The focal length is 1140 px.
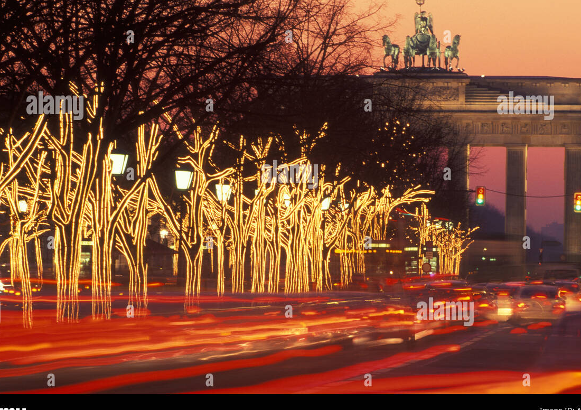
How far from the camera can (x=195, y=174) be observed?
3334cm

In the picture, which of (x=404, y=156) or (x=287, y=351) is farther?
(x=404, y=156)

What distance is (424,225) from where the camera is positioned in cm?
7220

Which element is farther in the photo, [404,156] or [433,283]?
[404,156]

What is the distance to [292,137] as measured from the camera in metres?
30.9

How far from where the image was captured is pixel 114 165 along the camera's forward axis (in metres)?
20.7

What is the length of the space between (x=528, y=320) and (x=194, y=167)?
10.7 m

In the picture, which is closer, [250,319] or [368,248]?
[250,319]

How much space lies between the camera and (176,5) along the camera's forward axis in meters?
19.4

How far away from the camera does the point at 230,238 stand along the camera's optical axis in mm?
43912

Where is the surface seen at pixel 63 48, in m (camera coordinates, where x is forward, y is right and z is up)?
(19.30, -3.84, 2.64)

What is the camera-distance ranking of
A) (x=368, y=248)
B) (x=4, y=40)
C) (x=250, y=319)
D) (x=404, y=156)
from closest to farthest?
(x=4, y=40) → (x=250, y=319) → (x=404, y=156) → (x=368, y=248)

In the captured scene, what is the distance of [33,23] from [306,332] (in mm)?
9185

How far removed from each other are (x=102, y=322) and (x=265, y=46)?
18.2 feet

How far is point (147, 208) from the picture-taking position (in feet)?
127

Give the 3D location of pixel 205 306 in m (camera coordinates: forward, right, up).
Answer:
(26.26, -1.95, -2.34)

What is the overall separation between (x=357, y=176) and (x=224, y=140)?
552 centimetres

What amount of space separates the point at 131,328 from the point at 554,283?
33017mm

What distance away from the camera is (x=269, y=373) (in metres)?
15.8

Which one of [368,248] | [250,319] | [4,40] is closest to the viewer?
[4,40]

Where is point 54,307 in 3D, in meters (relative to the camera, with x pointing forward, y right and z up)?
(25.84, -5.35, -2.32)

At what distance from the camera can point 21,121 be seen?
72.8ft

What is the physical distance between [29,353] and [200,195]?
55.1 ft
